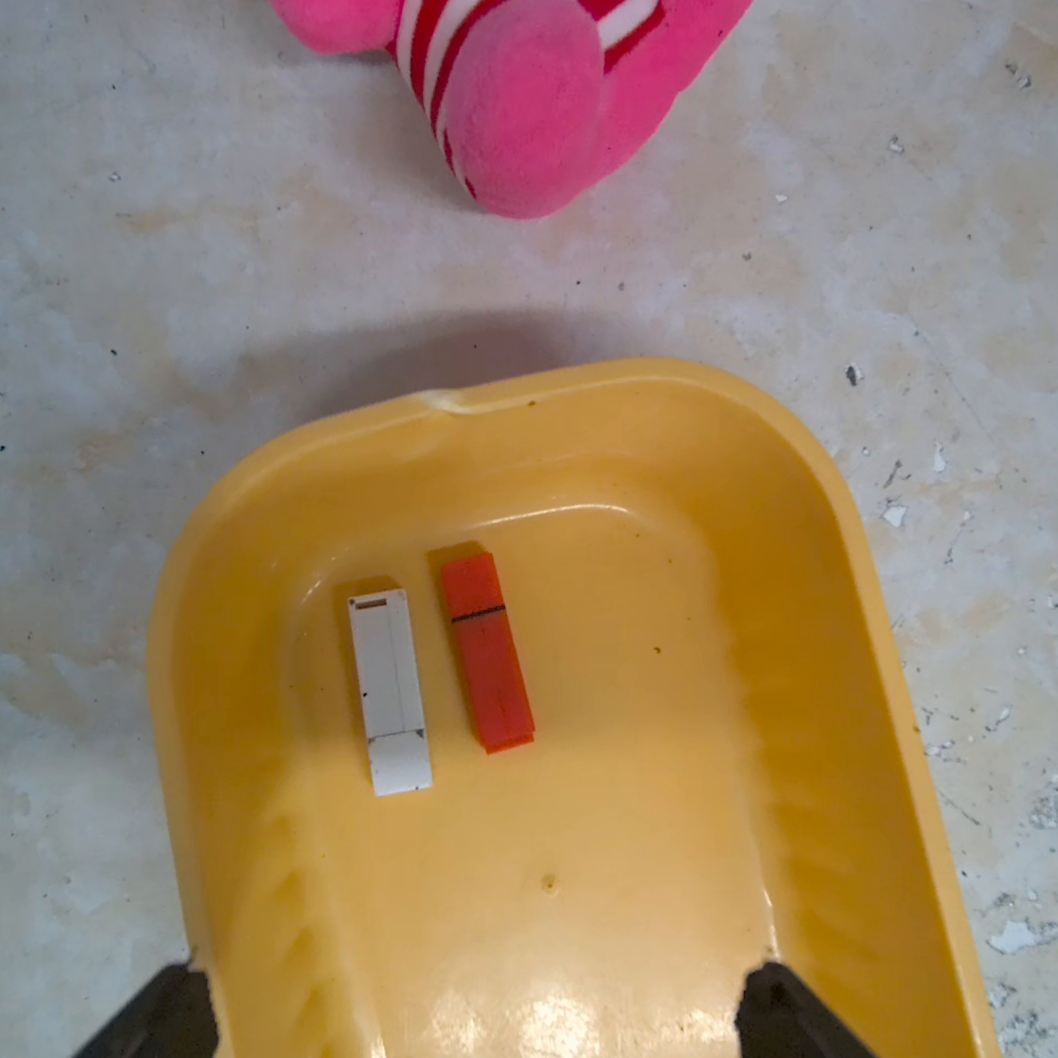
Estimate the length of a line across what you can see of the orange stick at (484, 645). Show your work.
Physical span ≈ 5.5 cm
Opposite edges: (464, 557), (509, 748)
Span in pixels = √((509 − 464)² + (748 − 557)²) = 196 px
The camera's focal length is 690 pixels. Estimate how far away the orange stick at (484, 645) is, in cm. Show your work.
Distance = focal length × physical span ÷ span in pixels = 690 × 5.5 ÷ 196 = 19.4 cm
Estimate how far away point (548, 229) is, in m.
0.230
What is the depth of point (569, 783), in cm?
21.0
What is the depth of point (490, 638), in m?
0.206
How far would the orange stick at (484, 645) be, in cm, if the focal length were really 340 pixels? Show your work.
Distance = focal length × physical span ÷ span in pixels = 340 × 5.5 ÷ 196 = 9.5 cm
